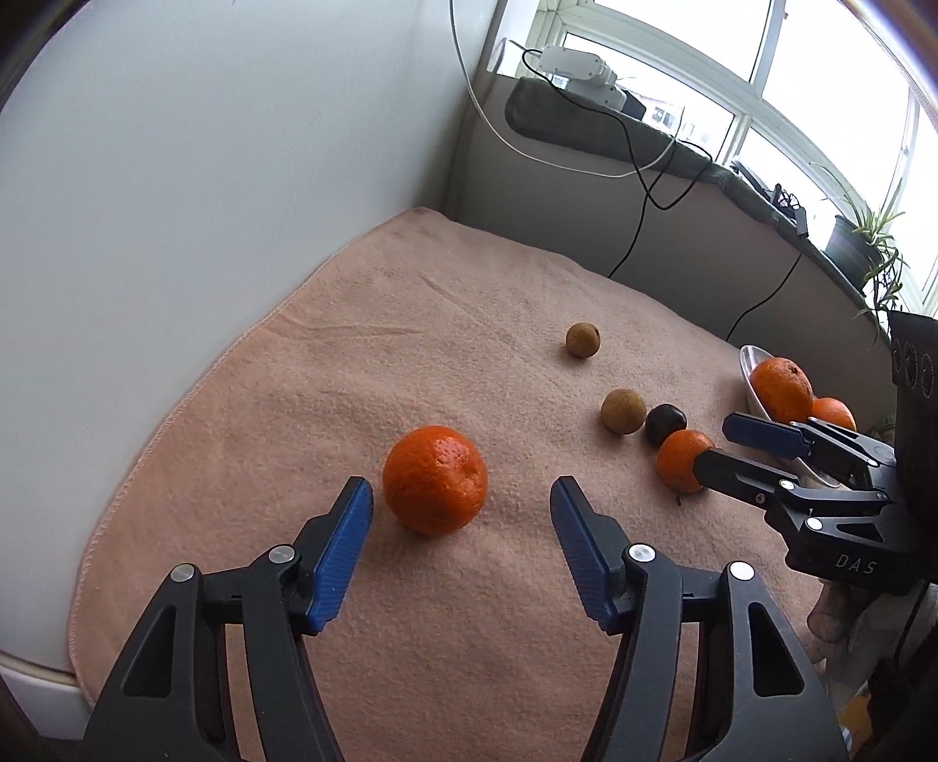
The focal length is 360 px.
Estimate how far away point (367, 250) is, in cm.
26.4
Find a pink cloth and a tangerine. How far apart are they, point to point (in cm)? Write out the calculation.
Pink cloth: pixel (461, 649), depth ≈ 10.3 cm
Tangerine: pixel (434, 477), depth ≈ 11.7 cm
Offset in the image plane ≈ 6.3 cm
Depth offset = 11.7 − 10.3 = 1.4 cm
Total distance = √(offset in the image plane² + depth offset²) = √(6.3² + 1.4²) = 6.5 cm
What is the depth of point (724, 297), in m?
0.437
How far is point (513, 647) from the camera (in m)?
0.106
